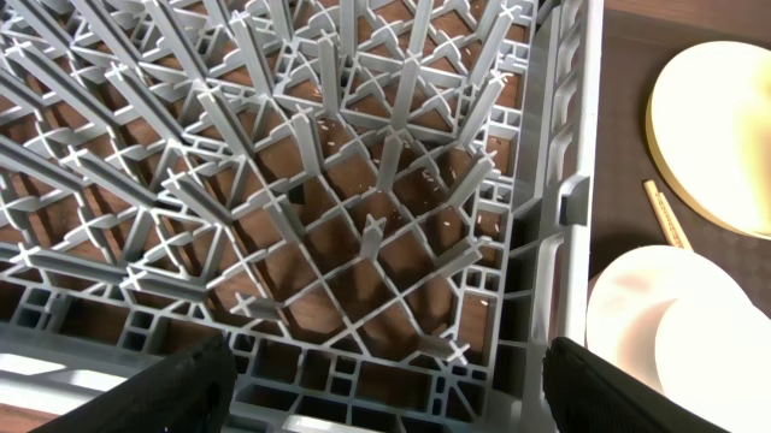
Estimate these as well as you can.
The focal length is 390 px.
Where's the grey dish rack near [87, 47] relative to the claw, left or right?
Left.
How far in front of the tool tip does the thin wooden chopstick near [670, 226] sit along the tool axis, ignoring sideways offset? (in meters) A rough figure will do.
0.20 meters.
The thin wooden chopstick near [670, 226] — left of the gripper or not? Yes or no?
No.
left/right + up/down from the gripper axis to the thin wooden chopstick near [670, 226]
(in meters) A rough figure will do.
Right by 0.22 meters, then down by 0.07 meters.
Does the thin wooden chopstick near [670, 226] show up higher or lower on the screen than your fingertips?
Higher.
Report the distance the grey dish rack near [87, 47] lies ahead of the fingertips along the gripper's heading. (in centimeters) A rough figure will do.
27 centimeters.
